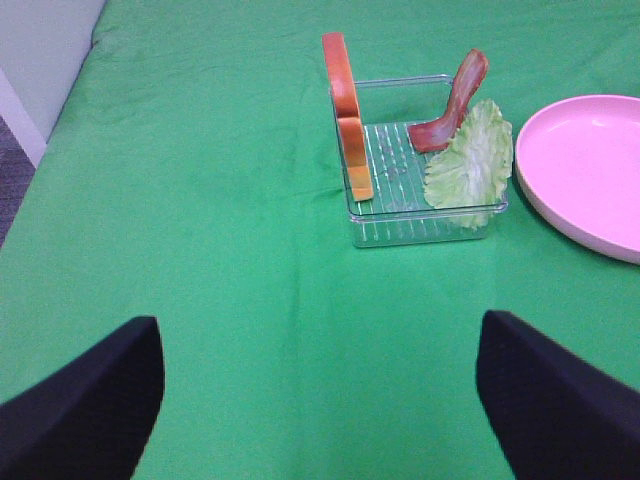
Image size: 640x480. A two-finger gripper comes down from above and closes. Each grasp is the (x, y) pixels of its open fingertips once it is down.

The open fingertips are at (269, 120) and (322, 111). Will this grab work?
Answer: No

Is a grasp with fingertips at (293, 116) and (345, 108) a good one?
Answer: No

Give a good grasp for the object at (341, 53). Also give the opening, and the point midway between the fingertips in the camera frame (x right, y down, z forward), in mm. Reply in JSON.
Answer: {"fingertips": [[313, 102], [363, 92]], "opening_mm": 44, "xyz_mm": [18, -103, 421]}

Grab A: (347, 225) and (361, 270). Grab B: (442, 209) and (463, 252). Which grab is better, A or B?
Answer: B

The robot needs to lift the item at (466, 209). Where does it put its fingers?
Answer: [[404, 259], [426, 207]]

